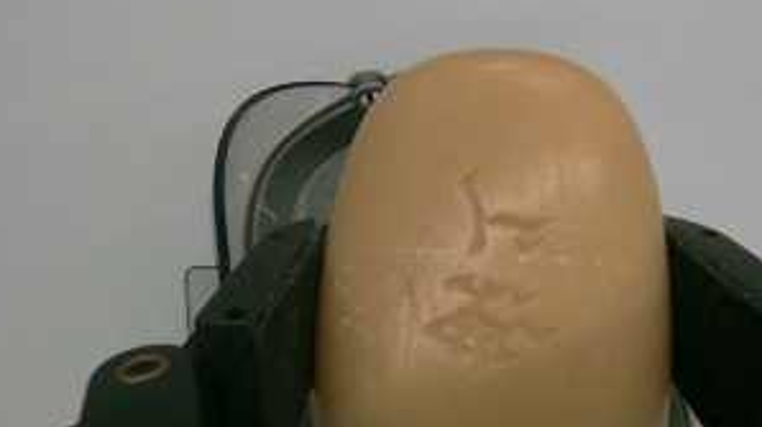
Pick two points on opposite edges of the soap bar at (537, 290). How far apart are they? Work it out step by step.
Actual size ≈ 5.3 cm
Edge pixels: (323, 290), (666, 290)
Apparent size = 666 − 323 = 343 px
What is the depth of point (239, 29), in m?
0.22
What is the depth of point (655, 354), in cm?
8.3
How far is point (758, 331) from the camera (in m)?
0.07
